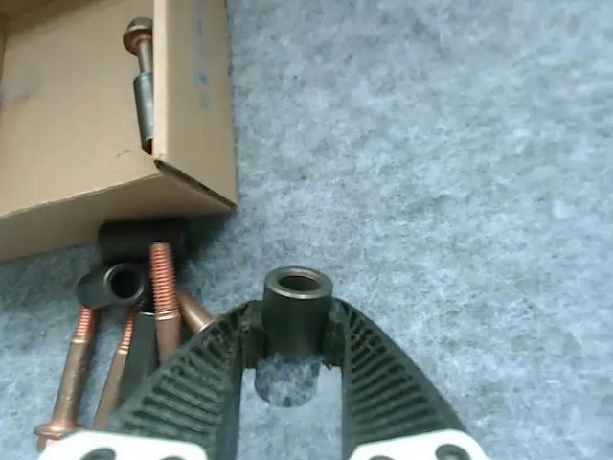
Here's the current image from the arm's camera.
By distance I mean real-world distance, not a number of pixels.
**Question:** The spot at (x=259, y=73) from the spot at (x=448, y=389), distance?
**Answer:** A straight line from the spot at (x=259, y=73) to the spot at (x=448, y=389) would be 0.154 metres long.

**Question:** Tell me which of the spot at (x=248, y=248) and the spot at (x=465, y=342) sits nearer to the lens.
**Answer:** Checking the spot at (x=248, y=248) against the spot at (x=465, y=342), the one with less depth is the spot at (x=465, y=342).

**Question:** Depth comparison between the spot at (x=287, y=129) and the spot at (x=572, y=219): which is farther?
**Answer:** Out of the spot at (x=287, y=129) and the spot at (x=572, y=219), the one further from the camera is the spot at (x=287, y=129).

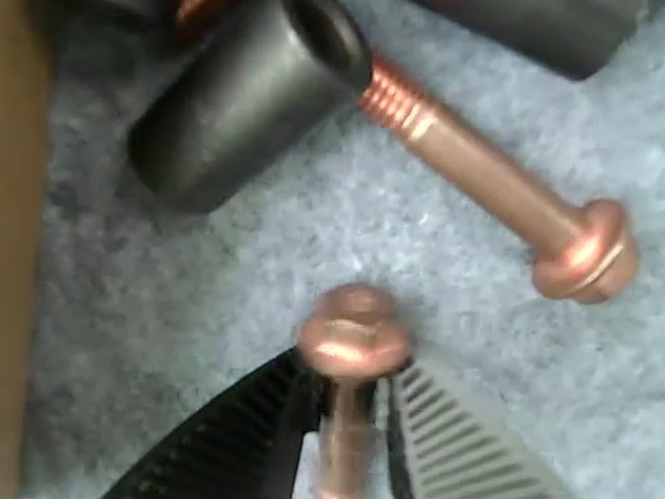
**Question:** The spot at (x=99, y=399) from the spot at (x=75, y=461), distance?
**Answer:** A straight line from the spot at (x=99, y=399) to the spot at (x=75, y=461) would be 0.018 metres long.

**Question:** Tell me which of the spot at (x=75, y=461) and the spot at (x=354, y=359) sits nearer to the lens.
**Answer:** Checking the spot at (x=75, y=461) against the spot at (x=354, y=359), the one with less depth is the spot at (x=354, y=359).

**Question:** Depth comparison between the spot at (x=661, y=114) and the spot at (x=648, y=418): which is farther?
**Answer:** Out of the spot at (x=661, y=114) and the spot at (x=648, y=418), the one further from the camera is the spot at (x=648, y=418).

